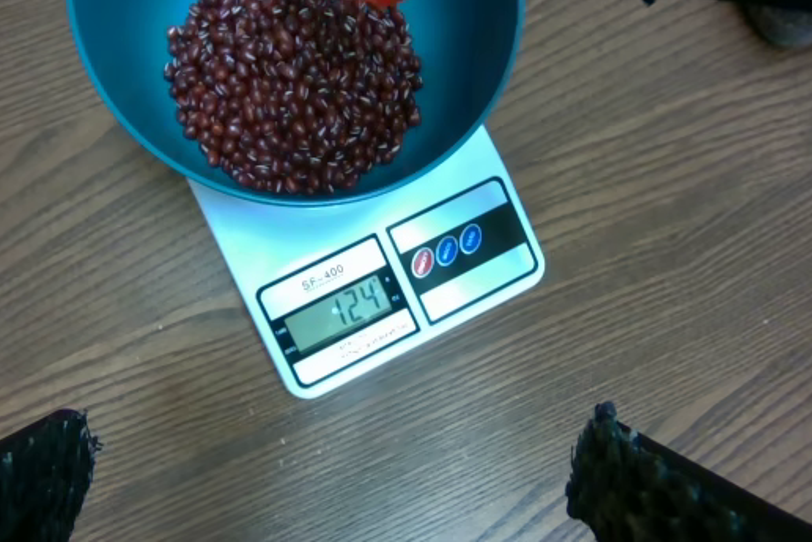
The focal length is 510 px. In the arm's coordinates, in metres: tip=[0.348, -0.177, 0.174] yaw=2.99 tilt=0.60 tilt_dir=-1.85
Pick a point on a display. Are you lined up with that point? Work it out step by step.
Display: pixel (348, 308)
Spot straight below the gripper: (310, 371)
Offset right in the image ≈ 0.018 m
Offset up in the image ≈ 0.032 m
Image right, in the arm's axes = (cos(yaw), sin(yaw)) = (cos(2.99), sin(2.99)) = (-0.989, 0.151)
Image up, in the arm's axes = (-sin(yaw), cos(yaw)) = (-0.151, -0.989)
Move = offset right × image right + offset up × image up = 0.018 × (-0.989, 0.151) + 0.032 × (-0.151, -0.989) = (-0.023, -0.029) m
New position = tip + move = (0.348, -0.177) + (-0.023, -0.029) = (0.325, -0.206) m
Distance to move = √((-0.023)² + (-0.029)²) = 0.037 m
Lined up (within 0.02 m)? 0.037 ≥ 0.02, so no
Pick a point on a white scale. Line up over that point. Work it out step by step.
White scale: pixel (362, 274)
Spot straight below the gripper: (310, 371)
Offset right in the image ≈ 0.025 m
Offset up in the image ≈ 0.048 m
Image right, in the arm's axes = (cos(yaw), sin(yaw)) = (cos(2.99), sin(2.99)) = (-0.989, 0.151)
Image up, in the arm's axes = (-sin(yaw), cos(yaw)) = (-0.151, -0.989)
Move = offset right × image right + offset up × image up = 0.025 × (-0.989, 0.151) + 0.048 × (-0.151, -0.989) = (-0.032, -0.044) m
New position = tip + move = (0.348, -0.177) + (-0.032, -0.044) = (0.316, -0.221) m
Distance to move = √((-0.032)² + (-0.044)²) = 0.054 m
Already lined up (within 0.02 m)? 0.054 ≥ 0.02, so no
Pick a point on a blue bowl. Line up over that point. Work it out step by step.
Blue bowl: pixel (463, 11)
Spot straight below the gripper: (310, 371)
Offset right in the image ≈ 0.064 m
Offset up in the image ≈ 0.164 m
Image right, in the arm's axes = (cos(yaw), sin(yaw)) = (cos(2.99), sin(2.99)) = (-0.989, 0.151)
Image up, in the arm's axes = (-sin(yaw), cos(yaw)) = (-0.151, -0.989)
Move = offset right × image right + offset up × image up = 0.064 × (-0.989, 0.151) + 0.164 × (-0.151, -0.989) = (-0.088, -0.153) m
New position = tip + move = (0.348, -0.177) + (-0.088, -0.153) = (0.260, -0.330) m
Distance to move = √((-0.088)² + (-0.153)²) = 0.177 m
Already lined up (within 0.02 m)? 0.177 ≥ 0.02, so no
